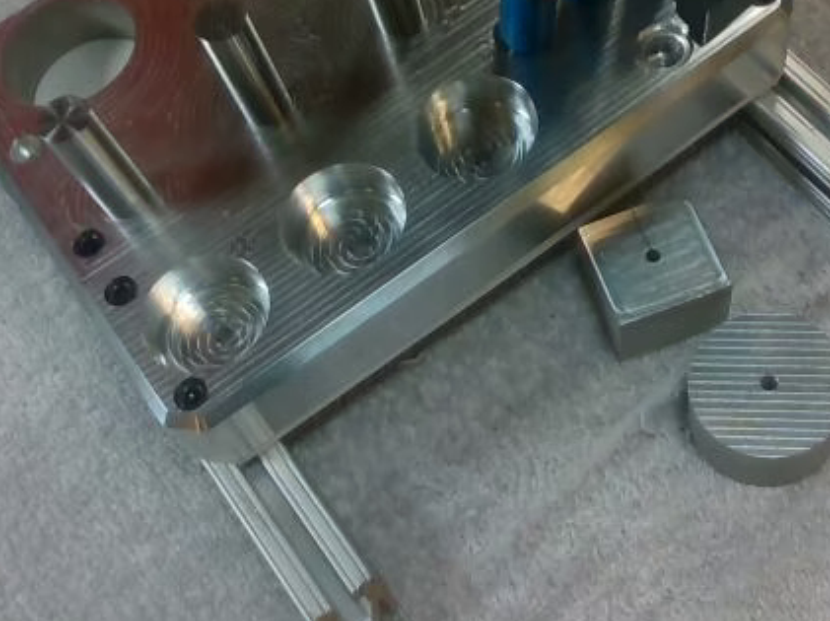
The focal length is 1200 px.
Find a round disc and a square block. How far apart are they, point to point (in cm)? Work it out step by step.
Round disc: pixel (769, 399), depth ≈ 37.0 cm
Square block: pixel (655, 280), depth ≈ 39.1 cm
Difference in the image plane ≈ 5.0 cm
Depth difference = 39.1 - 37.0 = 2.1 cm
Distance = sqrt(difference in the image plane^2 + depth difference^2) = sqrt(5.0^2 + 2.1^2) = 5.4 cm
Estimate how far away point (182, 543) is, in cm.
40.5
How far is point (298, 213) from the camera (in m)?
0.387
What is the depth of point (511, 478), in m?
0.399
